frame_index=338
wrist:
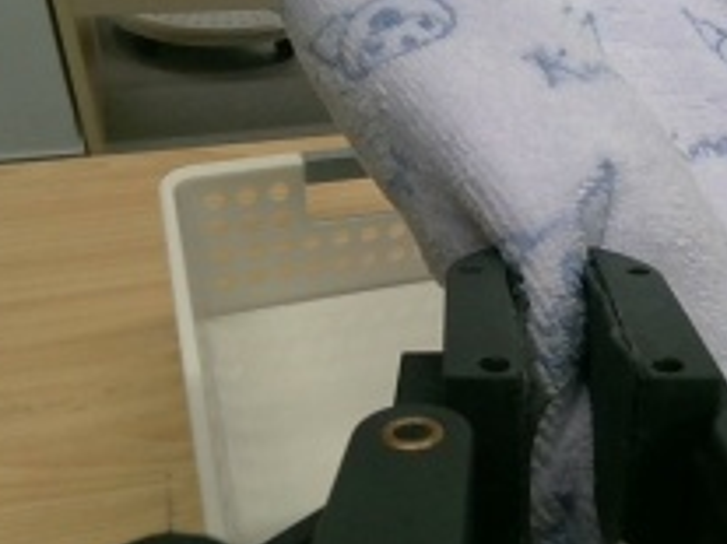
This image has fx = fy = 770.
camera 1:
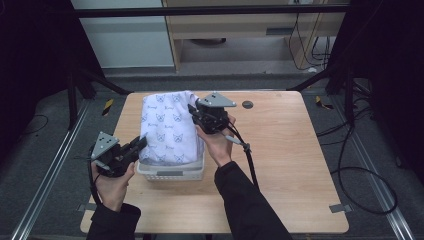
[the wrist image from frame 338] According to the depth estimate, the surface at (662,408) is 7.3 cm from the camera.
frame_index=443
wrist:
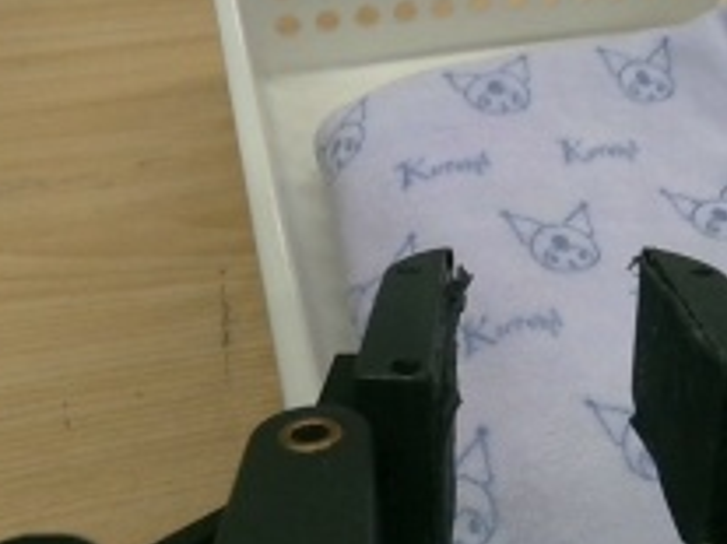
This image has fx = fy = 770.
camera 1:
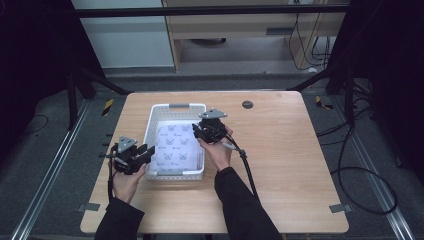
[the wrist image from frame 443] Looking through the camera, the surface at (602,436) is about 17.1 cm away.
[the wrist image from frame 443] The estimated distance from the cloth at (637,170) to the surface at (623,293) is 4.9 cm.
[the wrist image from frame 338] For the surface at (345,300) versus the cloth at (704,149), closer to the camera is the cloth at (704,149).
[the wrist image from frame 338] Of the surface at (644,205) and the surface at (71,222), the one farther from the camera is the surface at (71,222).
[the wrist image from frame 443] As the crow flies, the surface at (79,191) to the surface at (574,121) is 16.6 cm.
